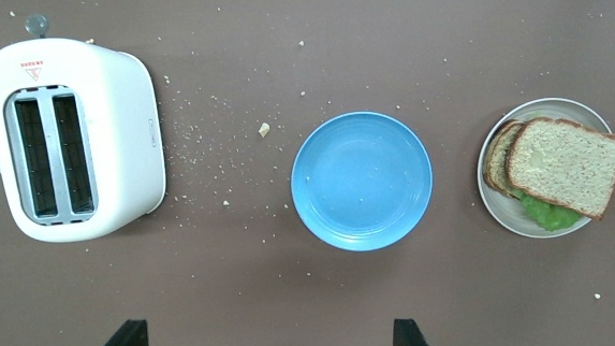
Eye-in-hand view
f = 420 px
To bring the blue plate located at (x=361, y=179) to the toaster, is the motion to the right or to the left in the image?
Left
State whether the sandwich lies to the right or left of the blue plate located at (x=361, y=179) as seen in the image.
Right
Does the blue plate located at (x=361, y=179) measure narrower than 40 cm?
Yes
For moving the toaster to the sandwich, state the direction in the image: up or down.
Down
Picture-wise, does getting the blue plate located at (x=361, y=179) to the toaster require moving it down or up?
Up
